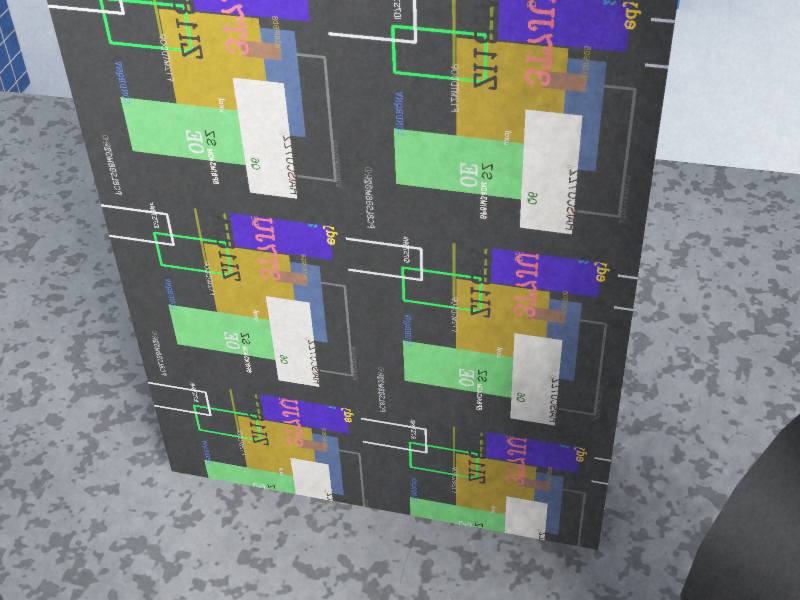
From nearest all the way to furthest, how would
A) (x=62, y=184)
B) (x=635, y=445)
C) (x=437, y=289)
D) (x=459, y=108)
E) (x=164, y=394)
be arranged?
(x=459, y=108) < (x=437, y=289) < (x=164, y=394) < (x=635, y=445) < (x=62, y=184)

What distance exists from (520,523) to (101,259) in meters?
0.291

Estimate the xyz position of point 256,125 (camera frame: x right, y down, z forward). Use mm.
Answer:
(-47, -58, 374)

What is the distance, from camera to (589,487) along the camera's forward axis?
0.456m

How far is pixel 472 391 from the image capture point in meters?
0.435

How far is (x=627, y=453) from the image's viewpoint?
521 mm

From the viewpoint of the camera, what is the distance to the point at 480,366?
42.4 centimetres

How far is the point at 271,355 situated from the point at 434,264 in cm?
8.9

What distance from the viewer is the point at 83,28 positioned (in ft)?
1.198

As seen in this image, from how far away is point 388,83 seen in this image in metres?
0.351

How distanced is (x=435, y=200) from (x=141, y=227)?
4.55 inches

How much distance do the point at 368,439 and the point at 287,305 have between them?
75 mm

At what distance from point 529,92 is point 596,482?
180 millimetres

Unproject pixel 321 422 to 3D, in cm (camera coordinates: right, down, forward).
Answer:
(-3.2, 5.1, 47.0)

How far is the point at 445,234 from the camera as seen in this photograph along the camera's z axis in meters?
0.386

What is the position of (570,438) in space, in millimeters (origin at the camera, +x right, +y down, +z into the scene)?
(66, 54, 439)

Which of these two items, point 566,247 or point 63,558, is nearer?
point 566,247

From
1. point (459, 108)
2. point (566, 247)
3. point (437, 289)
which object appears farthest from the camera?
point (437, 289)

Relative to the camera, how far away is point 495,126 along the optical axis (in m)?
0.352

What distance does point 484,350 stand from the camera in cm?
41.8

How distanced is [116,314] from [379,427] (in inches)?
7.99
